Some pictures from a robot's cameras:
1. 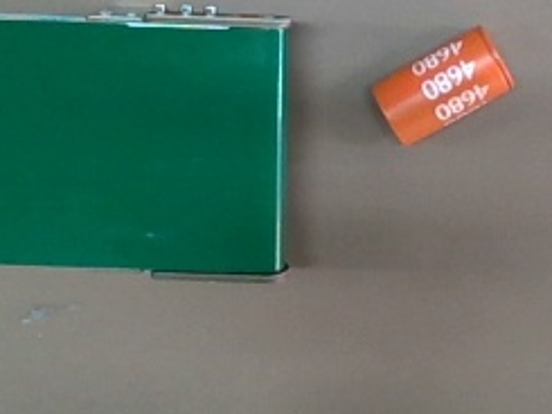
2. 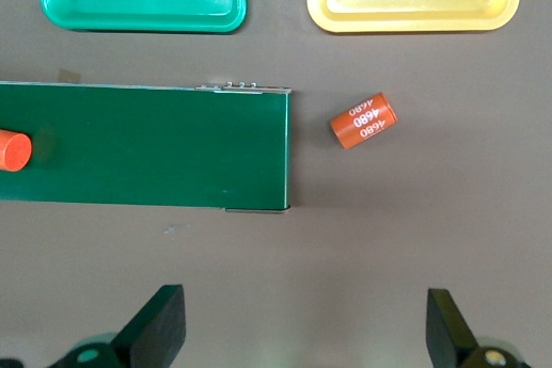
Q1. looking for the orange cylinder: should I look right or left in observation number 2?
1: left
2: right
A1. 2

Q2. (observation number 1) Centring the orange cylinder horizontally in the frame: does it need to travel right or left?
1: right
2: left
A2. 2

